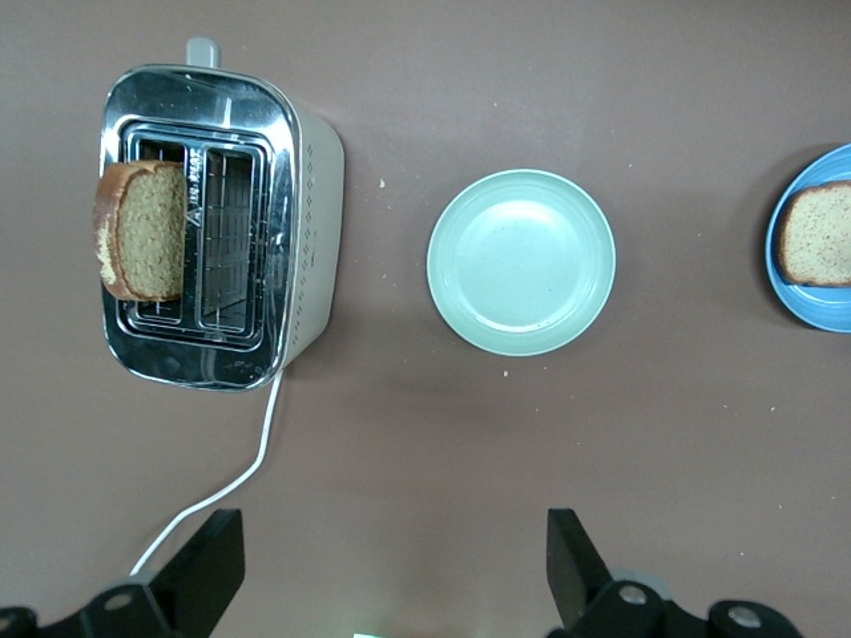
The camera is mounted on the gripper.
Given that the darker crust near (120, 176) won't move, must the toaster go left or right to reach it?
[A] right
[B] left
[B] left
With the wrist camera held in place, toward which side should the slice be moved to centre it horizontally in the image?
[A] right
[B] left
[A] right
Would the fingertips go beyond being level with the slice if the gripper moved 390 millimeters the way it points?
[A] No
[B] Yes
[B] Yes
